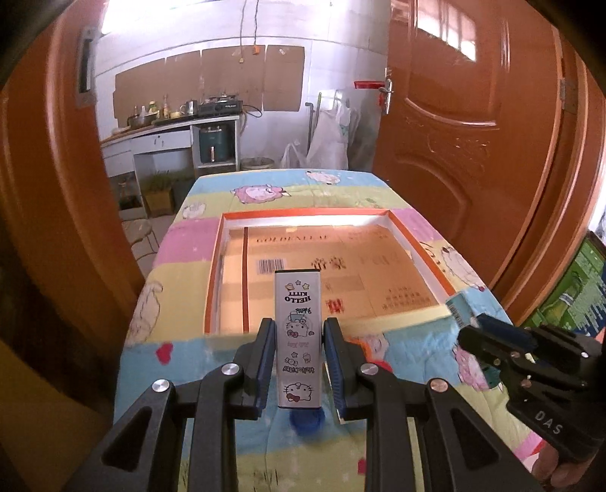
The spot at pixel <345, 84> is how far from the camera?
approximately 65 inches
Which has the larger depth value, the shallow orange-rimmed cardboard tray seen at <329, 265> or the spot at pixel <163, 365>?
the shallow orange-rimmed cardboard tray seen at <329, 265>
Work out whether the spot at pixel <327, 120> or the spot at pixel <477, 135> is the more distant one.
the spot at pixel <327, 120>
Between the spot at pixel <204, 399> and the spot at pixel <195, 265>, what's closest to the camera?
the spot at pixel <204, 399>
What's the camera's distance to the spot at pixel <266, 223>?
approximately 15 inches
Judging from the image, how far is the spot at pixel <327, 120> from the shallow orange-rimmed cardboard tray seen at <329, 265>?
approximately 56 inches
